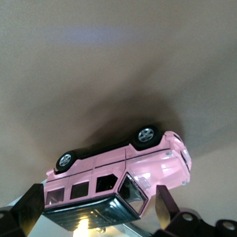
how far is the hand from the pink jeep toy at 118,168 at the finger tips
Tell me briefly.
3.2 centimetres in a straight line.
